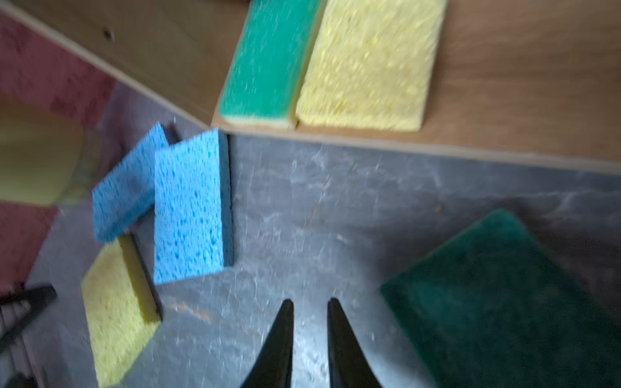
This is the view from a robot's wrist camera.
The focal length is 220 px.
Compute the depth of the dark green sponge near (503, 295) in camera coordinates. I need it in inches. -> 3.6 in
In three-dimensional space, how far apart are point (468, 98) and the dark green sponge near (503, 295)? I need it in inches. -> 3.5 in
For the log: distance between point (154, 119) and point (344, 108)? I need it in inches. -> 11.7 in
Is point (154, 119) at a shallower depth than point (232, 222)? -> nope
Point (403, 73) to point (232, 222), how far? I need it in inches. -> 6.5 in
